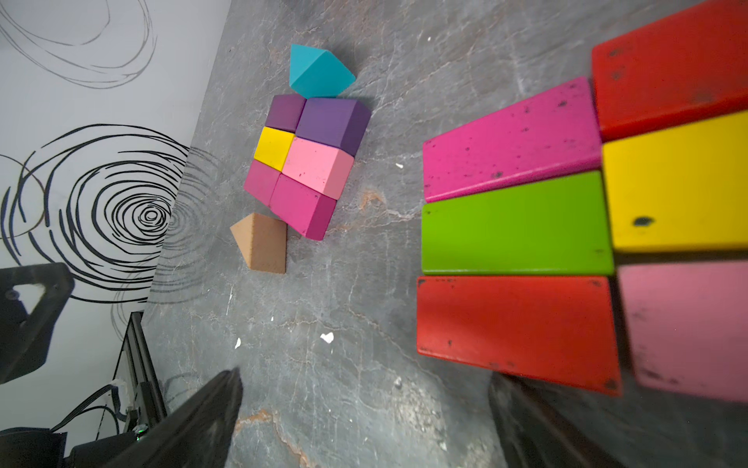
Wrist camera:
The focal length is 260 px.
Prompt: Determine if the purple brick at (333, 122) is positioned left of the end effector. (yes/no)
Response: yes

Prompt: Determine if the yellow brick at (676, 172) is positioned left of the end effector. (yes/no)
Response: no

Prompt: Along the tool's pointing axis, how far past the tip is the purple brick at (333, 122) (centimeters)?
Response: ~12.3 cm

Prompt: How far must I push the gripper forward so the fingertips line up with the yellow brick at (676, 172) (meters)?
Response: ~0.006 m

